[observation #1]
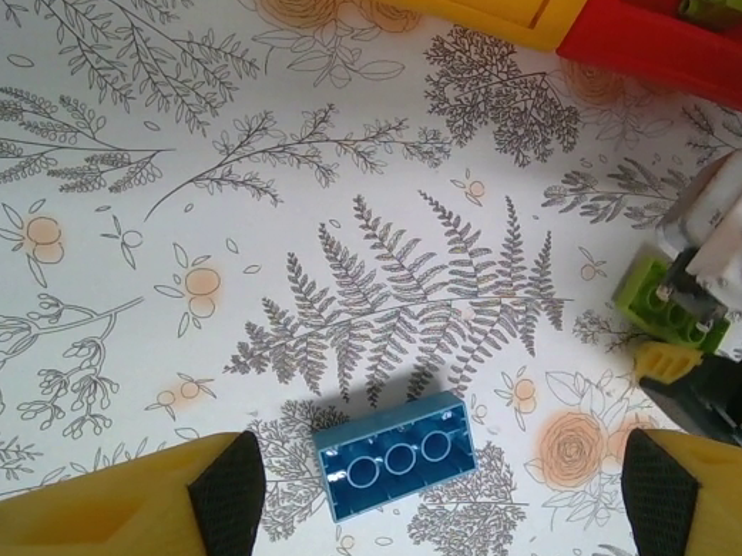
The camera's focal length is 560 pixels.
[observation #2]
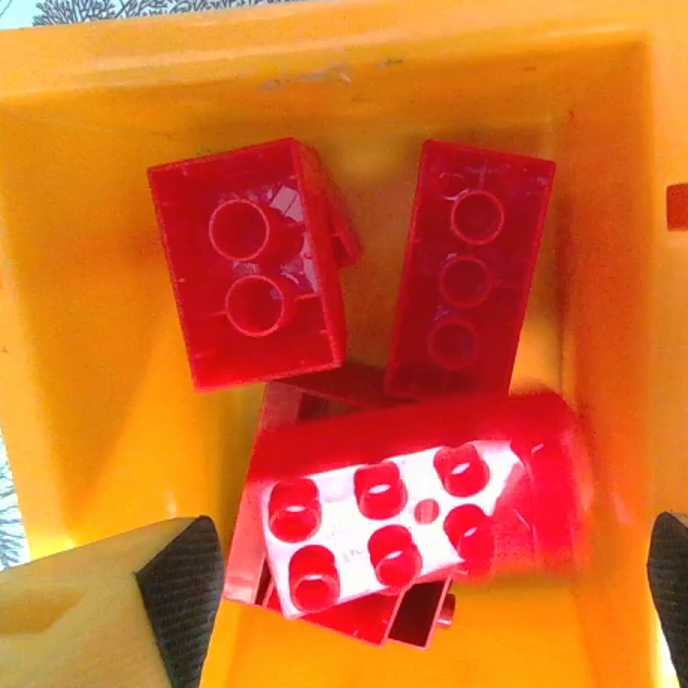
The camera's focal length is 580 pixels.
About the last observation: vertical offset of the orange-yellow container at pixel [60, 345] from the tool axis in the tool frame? 25 mm up
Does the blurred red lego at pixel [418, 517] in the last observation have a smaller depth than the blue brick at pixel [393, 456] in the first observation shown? Yes
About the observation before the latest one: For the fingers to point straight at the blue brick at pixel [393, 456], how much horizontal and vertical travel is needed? 18 mm to the left, then 105 mm down
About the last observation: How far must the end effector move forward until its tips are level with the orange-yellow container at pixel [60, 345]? 21 mm
